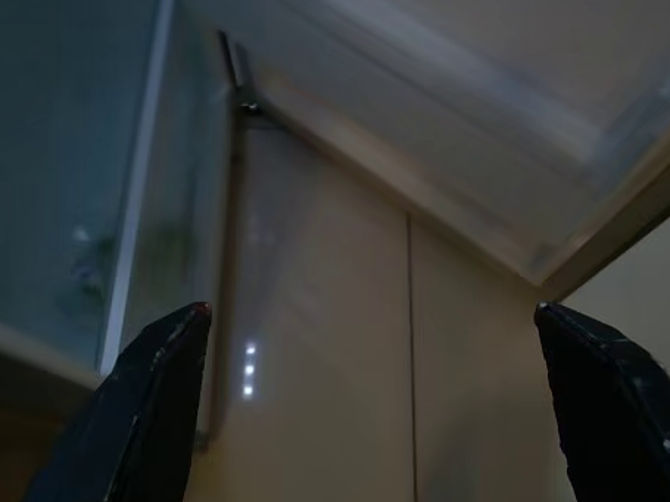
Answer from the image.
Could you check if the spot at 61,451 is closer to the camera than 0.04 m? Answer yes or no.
no
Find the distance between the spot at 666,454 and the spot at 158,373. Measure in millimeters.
63 mm
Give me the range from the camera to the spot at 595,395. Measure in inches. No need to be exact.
3 in
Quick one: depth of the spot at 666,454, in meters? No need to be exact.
0.07 m
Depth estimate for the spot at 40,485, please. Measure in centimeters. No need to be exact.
7 cm
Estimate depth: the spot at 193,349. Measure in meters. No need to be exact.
0.10 m
